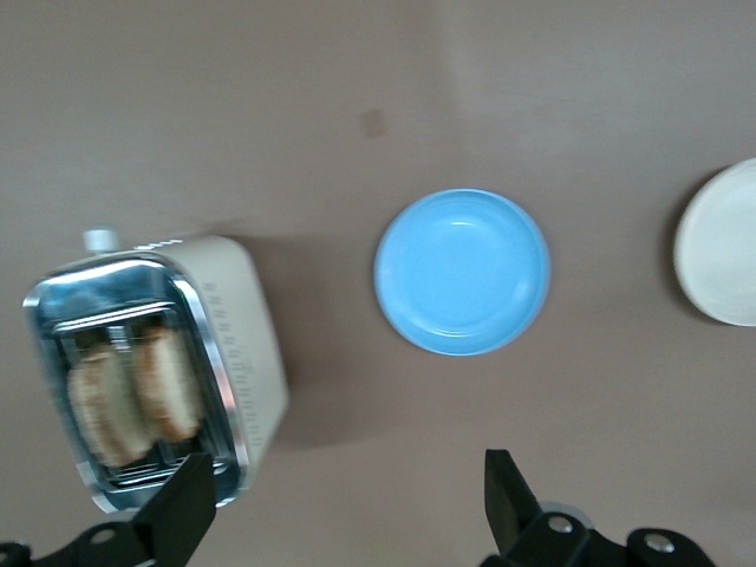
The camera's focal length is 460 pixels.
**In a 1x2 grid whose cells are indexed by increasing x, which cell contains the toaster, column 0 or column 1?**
Column 0

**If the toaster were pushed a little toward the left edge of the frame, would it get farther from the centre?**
Yes

